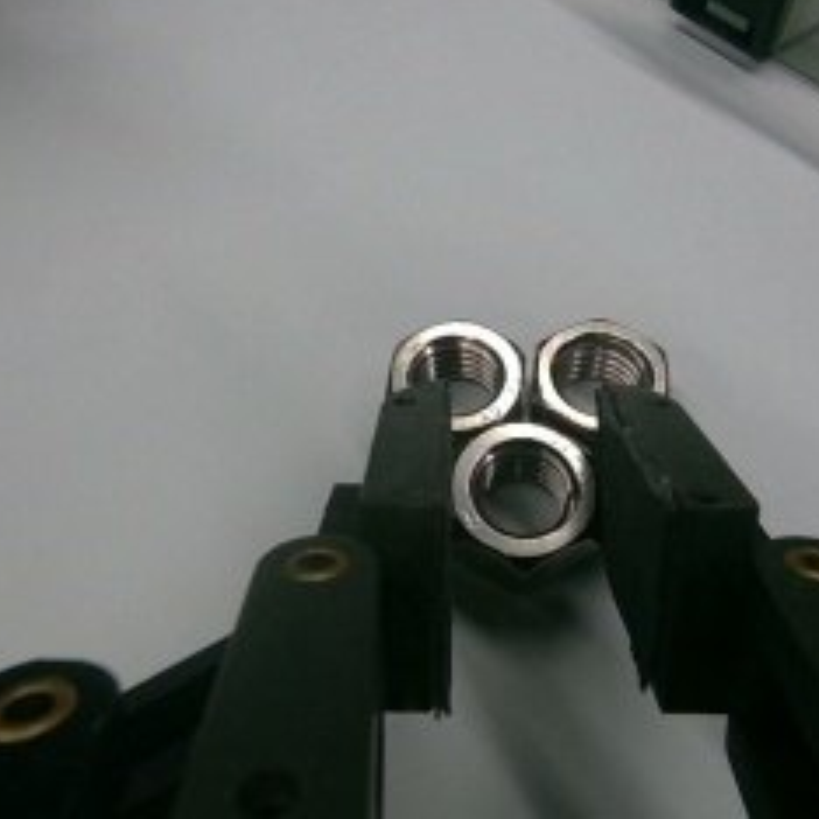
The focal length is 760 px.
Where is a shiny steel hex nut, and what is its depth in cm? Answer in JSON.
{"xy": [519, 453], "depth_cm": 9.7}
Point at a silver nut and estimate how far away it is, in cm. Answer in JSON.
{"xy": [460, 355], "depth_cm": 11.2}
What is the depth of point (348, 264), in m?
0.146
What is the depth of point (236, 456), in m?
0.124
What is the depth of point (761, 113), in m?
0.166
